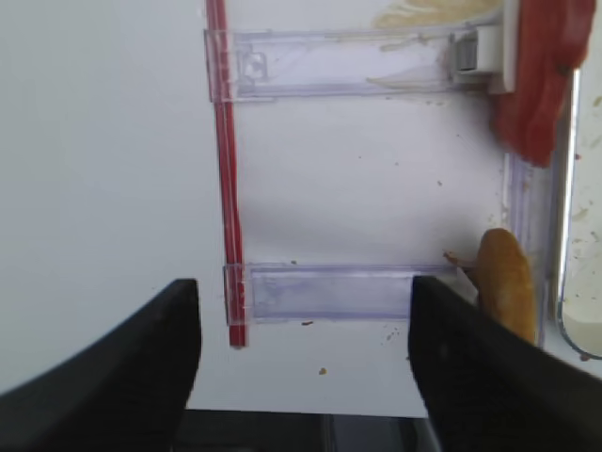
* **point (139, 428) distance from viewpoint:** 0.081 m
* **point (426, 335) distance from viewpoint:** 0.106 m
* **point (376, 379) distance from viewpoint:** 0.297 m
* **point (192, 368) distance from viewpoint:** 0.113 m
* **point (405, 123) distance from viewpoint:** 0.262 m
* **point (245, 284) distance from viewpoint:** 0.289 m
